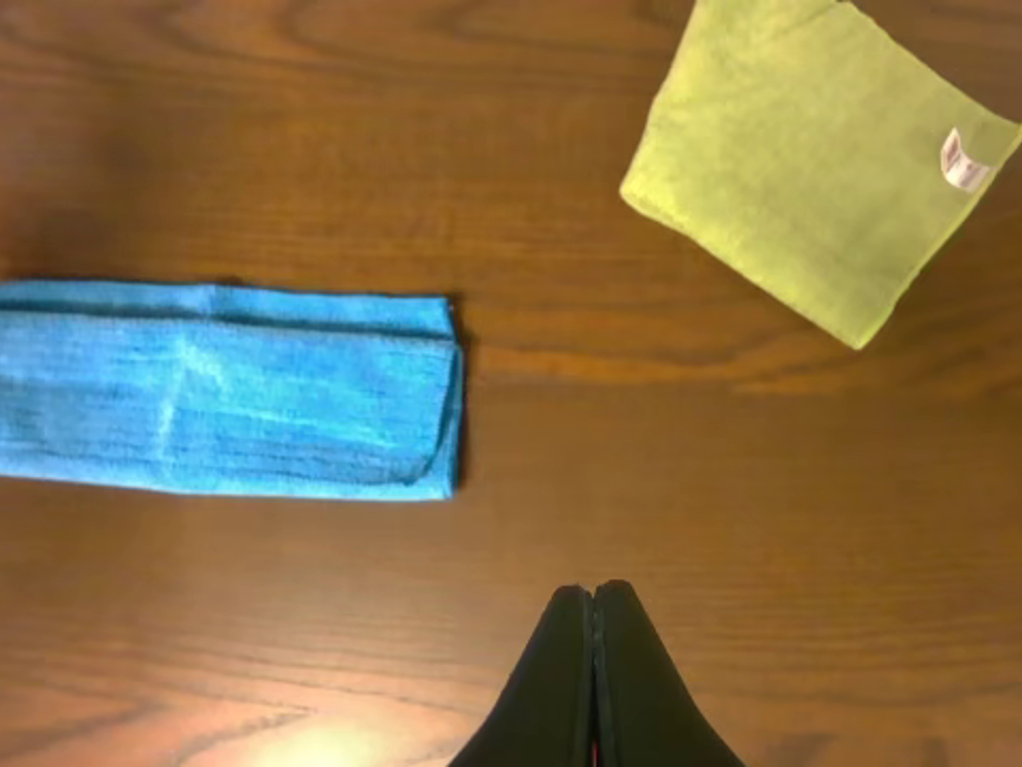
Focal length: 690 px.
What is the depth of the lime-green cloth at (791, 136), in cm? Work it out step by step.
Actual span ~ 19.3 cm
Edge pixels: (674, 62), (947, 236)
Span in the image = sqrt((947 - 674)**2 + (236 - 62)**2) = 324 px
Distance = focal length * actual span / span in the image = 690 * 19.3 / 324 = 41.1 cm
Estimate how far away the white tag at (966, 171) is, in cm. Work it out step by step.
Actual span ~ 3.2 cm
Edge pixels: (944, 147), (980, 186)
Span in the image = sqrt((980 - 944)**2 + (186 - 147)**2) = 53 px
Distance = focal length * actual span / span in the image = 690 * 3.2 / 53 = 41.7 cm
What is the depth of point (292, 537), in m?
0.383
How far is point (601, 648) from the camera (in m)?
0.075
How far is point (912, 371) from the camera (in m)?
0.394
